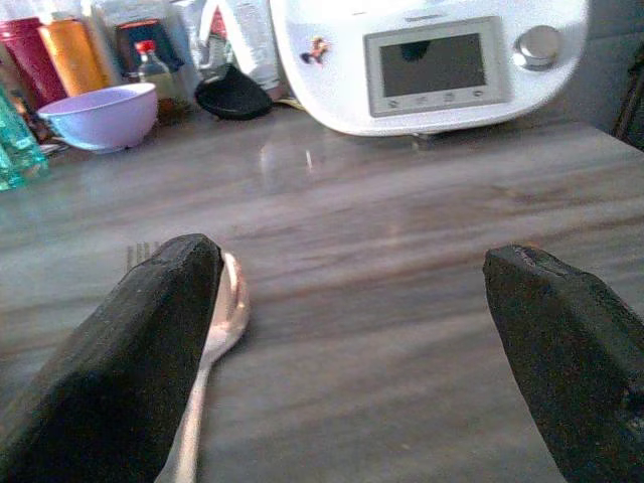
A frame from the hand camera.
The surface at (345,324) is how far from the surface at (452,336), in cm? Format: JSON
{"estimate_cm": 5.0}
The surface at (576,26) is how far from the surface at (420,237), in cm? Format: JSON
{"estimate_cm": 25.3}
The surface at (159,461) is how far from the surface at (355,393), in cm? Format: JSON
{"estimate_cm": 10.8}
